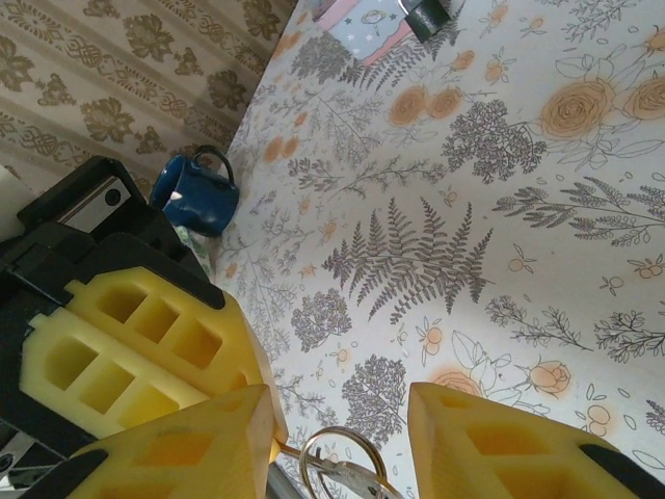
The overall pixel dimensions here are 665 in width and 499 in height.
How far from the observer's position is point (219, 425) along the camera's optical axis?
0.07 meters

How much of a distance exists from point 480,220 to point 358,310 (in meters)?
0.11

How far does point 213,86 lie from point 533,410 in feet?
2.19

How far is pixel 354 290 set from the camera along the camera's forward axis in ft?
1.08

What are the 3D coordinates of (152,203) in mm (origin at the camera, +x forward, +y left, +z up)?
(527, 239, 60)

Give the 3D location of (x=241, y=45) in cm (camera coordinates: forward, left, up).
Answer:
(69.4, 16.2, 35.1)

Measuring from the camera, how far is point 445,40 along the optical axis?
35.7 centimetres

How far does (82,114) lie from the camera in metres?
0.58

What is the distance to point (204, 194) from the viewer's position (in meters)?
0.50

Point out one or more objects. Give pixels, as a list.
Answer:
- key (353, 477)

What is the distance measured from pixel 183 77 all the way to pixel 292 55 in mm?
194

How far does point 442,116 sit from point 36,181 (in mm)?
560

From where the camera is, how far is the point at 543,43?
28.2 centimetres

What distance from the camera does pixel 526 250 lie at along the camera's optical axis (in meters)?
0.24

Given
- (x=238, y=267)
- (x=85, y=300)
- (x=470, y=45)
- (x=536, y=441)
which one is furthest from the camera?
(x=238, y=267)

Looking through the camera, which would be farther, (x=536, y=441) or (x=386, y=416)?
(x=386, y=416)

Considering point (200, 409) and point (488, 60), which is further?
point (488, 60)

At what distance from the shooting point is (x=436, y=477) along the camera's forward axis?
0.07 metres
